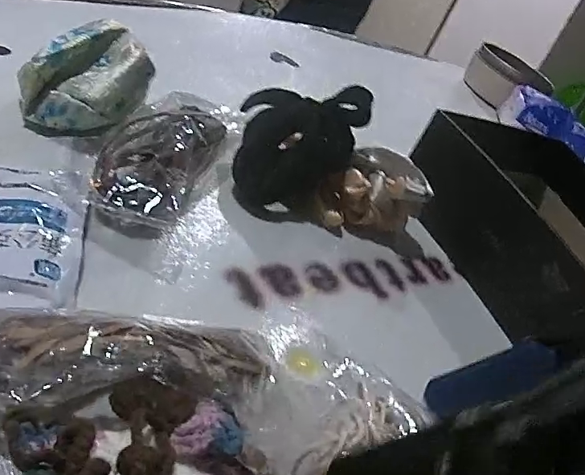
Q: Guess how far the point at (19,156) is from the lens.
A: About 29.0 centimetres.
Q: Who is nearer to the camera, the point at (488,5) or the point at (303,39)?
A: The point at (303,39).
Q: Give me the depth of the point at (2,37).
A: About 38.7 centimetres.
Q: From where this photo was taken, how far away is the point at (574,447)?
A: About 11.1 centimetres.
